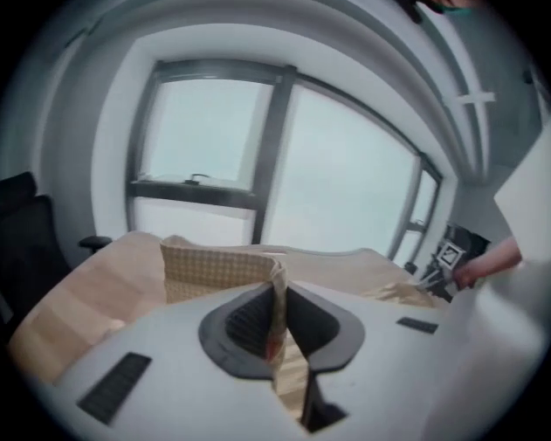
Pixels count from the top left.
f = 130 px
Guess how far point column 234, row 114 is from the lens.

66.9 cm

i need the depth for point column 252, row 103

65.7 cm

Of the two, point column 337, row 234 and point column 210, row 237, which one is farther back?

point column 337, row 234

